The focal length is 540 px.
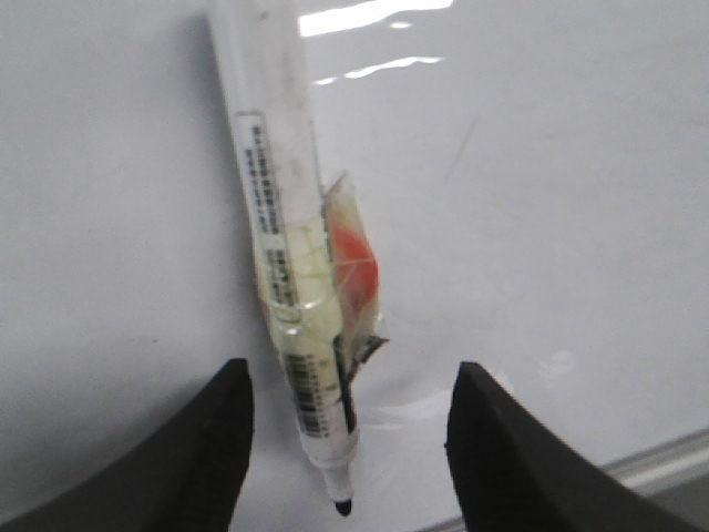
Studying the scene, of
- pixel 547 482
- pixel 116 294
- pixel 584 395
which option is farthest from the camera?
pixel 584 395

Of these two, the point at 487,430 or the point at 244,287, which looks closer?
the point at 487,430

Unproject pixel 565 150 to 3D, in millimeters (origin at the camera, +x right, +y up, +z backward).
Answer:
(56, 25, -147)

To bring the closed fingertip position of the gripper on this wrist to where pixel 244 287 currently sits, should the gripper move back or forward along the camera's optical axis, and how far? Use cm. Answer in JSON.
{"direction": "forward", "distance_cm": 2.4}

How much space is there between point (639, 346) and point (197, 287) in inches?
5.56

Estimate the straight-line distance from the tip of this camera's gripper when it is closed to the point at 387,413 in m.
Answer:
0.054

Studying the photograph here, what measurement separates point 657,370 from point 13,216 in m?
0.195

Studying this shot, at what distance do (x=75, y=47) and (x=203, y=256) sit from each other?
5.2 cm

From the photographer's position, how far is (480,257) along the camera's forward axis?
153 mm

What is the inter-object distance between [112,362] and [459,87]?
0.361 ft

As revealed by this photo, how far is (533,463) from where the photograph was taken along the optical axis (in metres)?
0.078

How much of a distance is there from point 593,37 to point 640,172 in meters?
0.042

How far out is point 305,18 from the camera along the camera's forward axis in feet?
0.393

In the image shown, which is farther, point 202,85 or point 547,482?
point 202,85

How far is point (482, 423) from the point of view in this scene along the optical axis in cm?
9.4

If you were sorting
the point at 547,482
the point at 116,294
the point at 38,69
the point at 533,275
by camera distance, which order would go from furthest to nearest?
the point at 533,275 > the point at 116,294 > the point at 38,69 > the point at 547,482

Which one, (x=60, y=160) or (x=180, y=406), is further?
(x=180, y=406)

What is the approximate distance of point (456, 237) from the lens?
0.149m

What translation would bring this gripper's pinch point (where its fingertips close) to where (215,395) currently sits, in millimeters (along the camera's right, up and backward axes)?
(-23, 7, 23)

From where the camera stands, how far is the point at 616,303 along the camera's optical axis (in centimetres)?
17.1

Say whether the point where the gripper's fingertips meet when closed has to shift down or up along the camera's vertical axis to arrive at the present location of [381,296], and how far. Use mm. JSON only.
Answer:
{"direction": "up", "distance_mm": 18}

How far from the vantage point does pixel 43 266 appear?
12.6 centimetres

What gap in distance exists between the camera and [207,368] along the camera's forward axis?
0.146 meters

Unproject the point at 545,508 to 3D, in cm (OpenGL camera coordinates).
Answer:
(2.3, -3.2, -6.8)

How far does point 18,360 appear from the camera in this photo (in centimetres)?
13.3

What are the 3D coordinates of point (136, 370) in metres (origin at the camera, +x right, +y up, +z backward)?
(-0.056, -0.033, -0.141)

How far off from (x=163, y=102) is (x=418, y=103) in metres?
0.058
